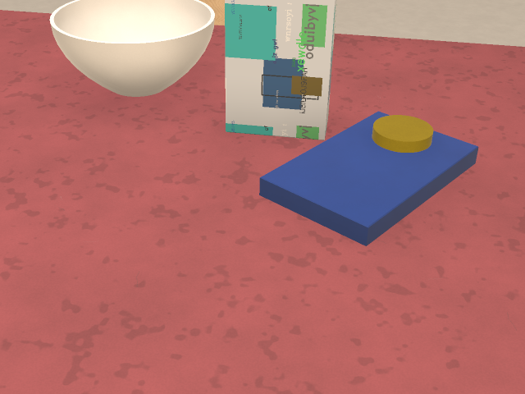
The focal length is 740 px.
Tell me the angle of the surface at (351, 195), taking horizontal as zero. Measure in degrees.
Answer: 0
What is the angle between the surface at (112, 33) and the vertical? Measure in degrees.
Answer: 34
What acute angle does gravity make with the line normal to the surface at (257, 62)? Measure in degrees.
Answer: 90
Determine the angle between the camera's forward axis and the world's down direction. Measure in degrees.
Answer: 58
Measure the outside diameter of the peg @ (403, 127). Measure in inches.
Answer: 1.4
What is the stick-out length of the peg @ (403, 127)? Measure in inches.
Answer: 0.3
